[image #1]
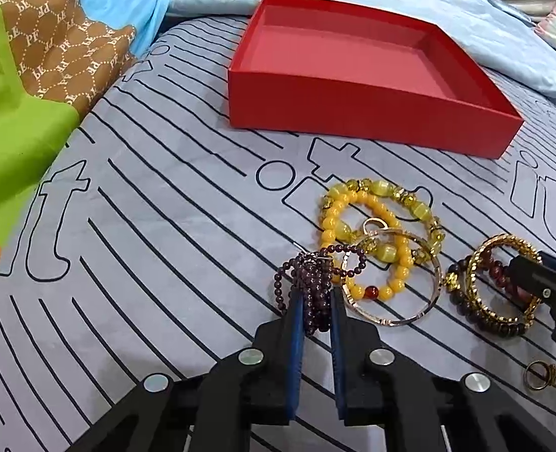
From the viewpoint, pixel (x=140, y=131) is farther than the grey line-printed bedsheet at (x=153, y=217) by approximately 1.6 inches.
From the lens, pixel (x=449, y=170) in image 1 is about 8.5 inches away.
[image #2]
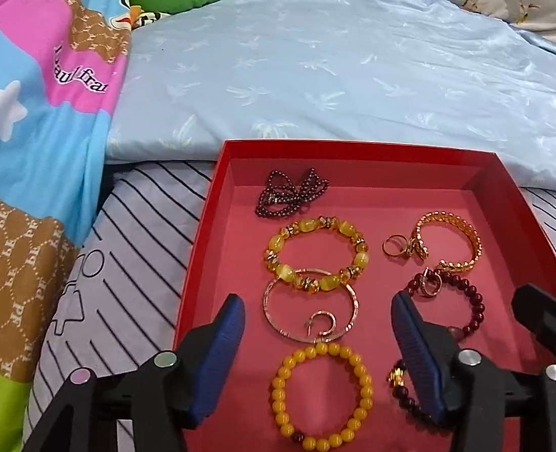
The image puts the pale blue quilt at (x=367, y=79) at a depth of 13.1 inches.
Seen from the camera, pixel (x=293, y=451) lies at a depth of 5.5 inches.
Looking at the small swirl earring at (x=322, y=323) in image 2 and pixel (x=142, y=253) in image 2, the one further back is pixel (x=142, y=253) in image 2.
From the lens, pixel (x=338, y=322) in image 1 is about 3.6 inches away.
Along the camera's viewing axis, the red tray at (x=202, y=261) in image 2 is 7.3 inches out.
